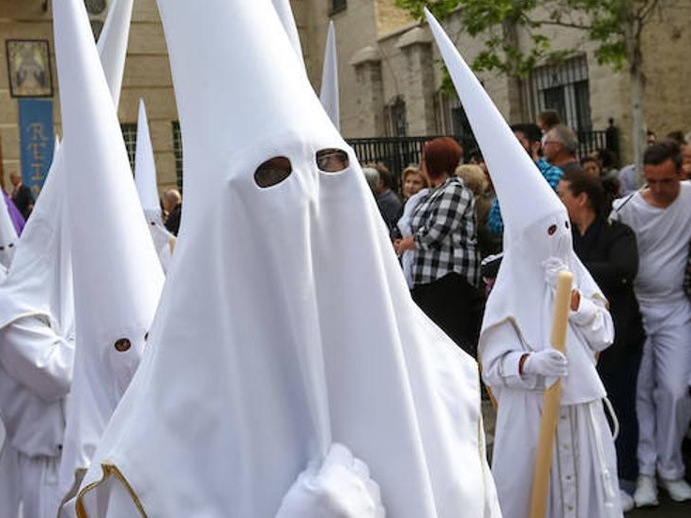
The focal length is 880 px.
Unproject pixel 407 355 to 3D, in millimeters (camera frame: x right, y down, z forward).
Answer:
(120, 183, 1665)

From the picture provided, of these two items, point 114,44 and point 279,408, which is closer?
point 279,408

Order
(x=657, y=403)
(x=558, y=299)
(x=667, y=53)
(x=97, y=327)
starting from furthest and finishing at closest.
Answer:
(x=667, y=53), (x=657, y=403), (x=558, y=299), (x=97, y=327)

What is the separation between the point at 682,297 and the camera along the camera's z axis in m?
5.39

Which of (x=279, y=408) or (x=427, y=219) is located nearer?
(x=279, y=408)

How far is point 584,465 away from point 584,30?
39.1 ft

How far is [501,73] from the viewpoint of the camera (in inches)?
640

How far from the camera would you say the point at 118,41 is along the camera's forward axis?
3.94m

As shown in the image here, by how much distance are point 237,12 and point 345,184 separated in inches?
15.5

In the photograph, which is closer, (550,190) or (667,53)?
(550,190)

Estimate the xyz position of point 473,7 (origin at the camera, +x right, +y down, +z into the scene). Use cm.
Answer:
(184, -359, 1255)

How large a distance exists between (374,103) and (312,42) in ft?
12.4

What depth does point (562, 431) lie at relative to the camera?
3758 mm

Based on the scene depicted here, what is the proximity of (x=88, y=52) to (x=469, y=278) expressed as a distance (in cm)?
386

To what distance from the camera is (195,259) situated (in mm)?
1542

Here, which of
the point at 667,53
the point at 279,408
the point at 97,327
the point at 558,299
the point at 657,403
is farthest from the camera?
the point at 667,53

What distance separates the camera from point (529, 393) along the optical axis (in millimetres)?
3759

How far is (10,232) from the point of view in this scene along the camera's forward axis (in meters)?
5.62

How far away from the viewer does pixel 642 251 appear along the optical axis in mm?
5509

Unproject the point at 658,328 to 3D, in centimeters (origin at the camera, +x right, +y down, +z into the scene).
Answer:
(198, 44, 537)

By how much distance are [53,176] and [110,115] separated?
92 centimetres

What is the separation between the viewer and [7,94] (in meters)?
19.4

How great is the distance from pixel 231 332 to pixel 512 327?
2.48 meters
